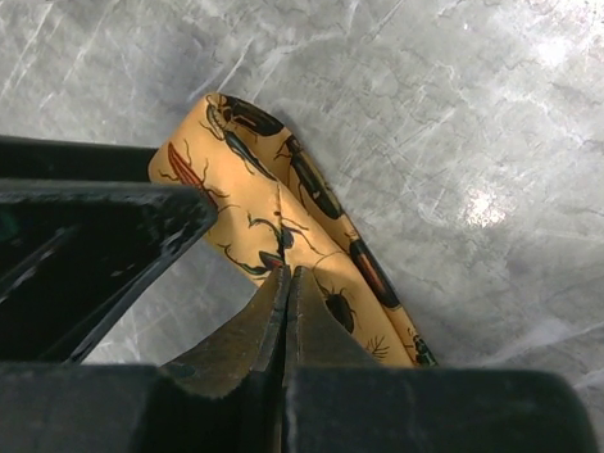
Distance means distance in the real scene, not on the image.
**Distance from point (549, 14) to point (250, 86)?**
9.7 centimetres

**What's the depth to point (137, 335)?**
24.9 centimetres

**Say which is more distant from the camera: point (549, 14) or point (26, 145).**
point (26, 145)

